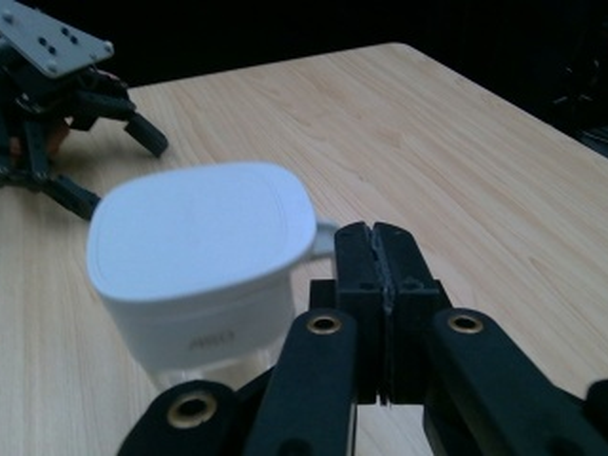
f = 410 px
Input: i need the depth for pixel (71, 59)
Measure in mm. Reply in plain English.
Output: Relative to the camera, pixel (71, 59) sits at a depth of 307 millimetres.
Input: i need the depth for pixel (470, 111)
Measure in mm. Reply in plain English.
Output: Relative to the camera, pixel (470, 111) sits at a depth of 472 millimetres.
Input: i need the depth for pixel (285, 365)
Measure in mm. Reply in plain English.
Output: Relative to the camera, pixel (285, 365) sits at a depth of 61 millimetres.
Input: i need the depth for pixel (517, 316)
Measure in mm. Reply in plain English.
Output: Relative to the camera, pixel (517, 316) sits at a depth of 266 millimetres.
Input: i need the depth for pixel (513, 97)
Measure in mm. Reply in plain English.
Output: Relative to the camera, pixel (513, 97) sits at a depth of 1548 millimetres.
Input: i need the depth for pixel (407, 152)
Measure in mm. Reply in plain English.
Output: Relative to the camera, pixel (407, 152) sits at a depth of 409 millimetres.
